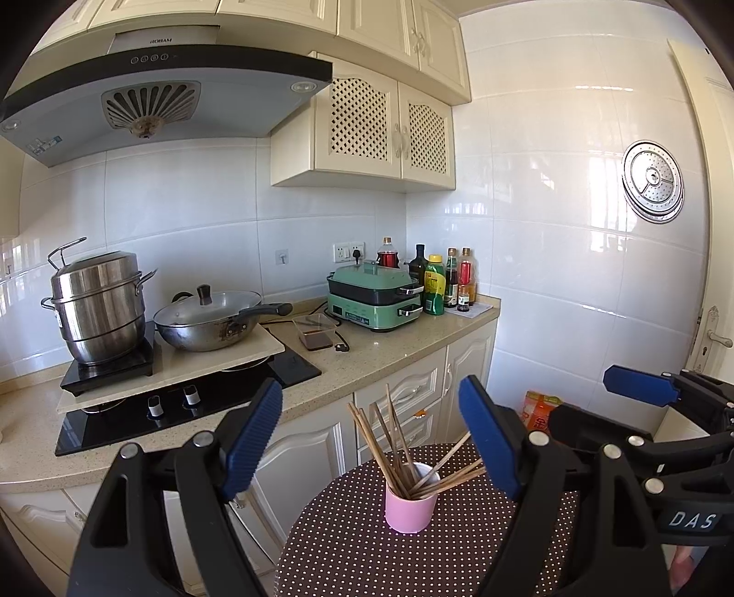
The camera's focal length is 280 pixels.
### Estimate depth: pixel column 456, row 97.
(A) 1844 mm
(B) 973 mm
(B) 973 mm

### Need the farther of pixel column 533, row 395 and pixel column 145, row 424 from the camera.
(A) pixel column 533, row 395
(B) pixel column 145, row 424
(A) pixel column 533, row 395

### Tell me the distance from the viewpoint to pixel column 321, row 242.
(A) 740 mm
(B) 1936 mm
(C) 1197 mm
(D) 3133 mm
(C) 1197 mm

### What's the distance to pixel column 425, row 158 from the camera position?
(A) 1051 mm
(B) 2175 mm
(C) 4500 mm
(A) 1051 mm

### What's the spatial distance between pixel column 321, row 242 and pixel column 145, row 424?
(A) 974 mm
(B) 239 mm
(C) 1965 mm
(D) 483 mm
(A) 974 mm

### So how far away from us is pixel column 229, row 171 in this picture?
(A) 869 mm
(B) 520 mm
(A) 869 mm

